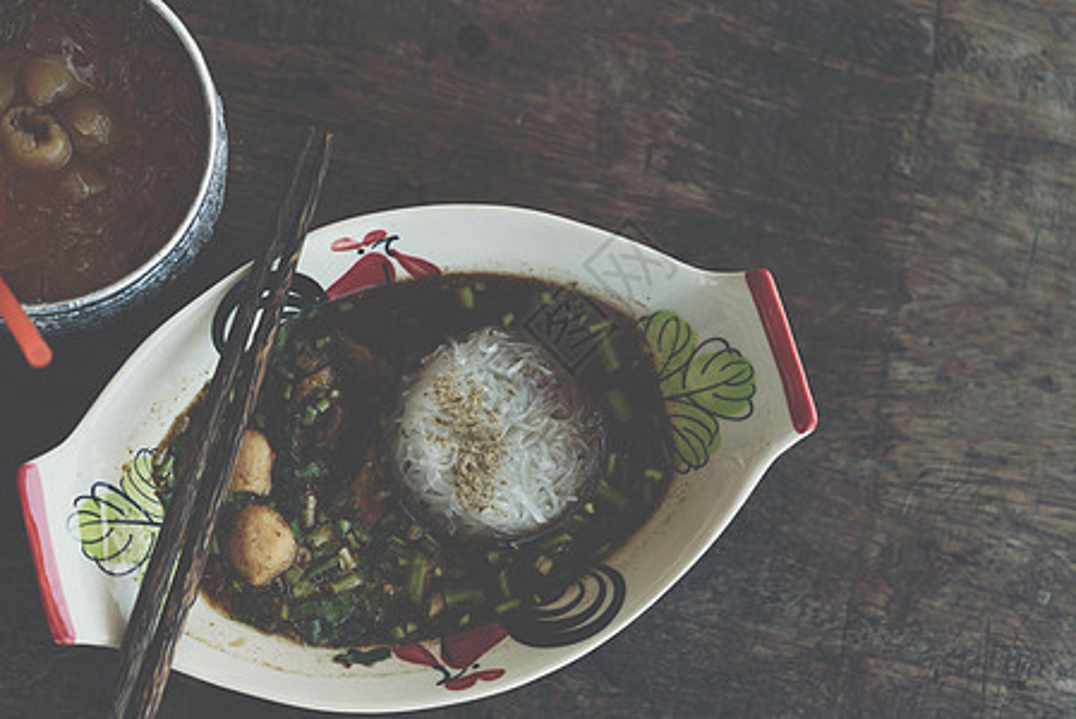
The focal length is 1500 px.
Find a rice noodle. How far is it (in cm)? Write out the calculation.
Position in the image: (494, 437)
Edge pixels: (439, 348), (549, 523)
Apparent span = √((549 - 439)² + (523 - 348)²) = 207 px
Physical span ≈ 7.4 cm
Distance from the camera = focal length × physical span / apparent span = 1500 × 7.4 / 207 = 53.6 cm
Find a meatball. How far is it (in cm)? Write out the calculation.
Position in the image: (260, 545)
Edge pixels: (260, 504), (260, 585)
Apparent span = 585 - 504 = 81 px
Physical span ≈ 2.8 cm
Distance from the camera = focal length × physical span / apparent span = 1500 × 2.8 / 81 = 51.9 cm
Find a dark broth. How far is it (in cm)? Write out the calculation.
Position in the image: (360, 494)
Edge pixels: (207, 571), (648, 355)
Apparent span = √((648 - 207)² + (571 - 355)²) = 491 px
Physical span ≈ 17.3 cm
Distance from the camera = focal length × physical span / apparent span = 1500 × 17.3 / 491 = 52.9 cm
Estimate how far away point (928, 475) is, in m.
0.562
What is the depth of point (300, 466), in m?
0.522
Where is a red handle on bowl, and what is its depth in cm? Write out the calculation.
Position in the image: (784, 351)
Edge pixels: (758, 272), (808, 432)
Apparent span = √((808 - 758)² + (432 - 272)²) = 168 px
Physical span ≈ 5.5 cm
Distance from the camera = focal length × physical span / apparent span = 1500 × 5.5 / 168 = 49.1 cm
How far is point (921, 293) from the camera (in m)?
0.563
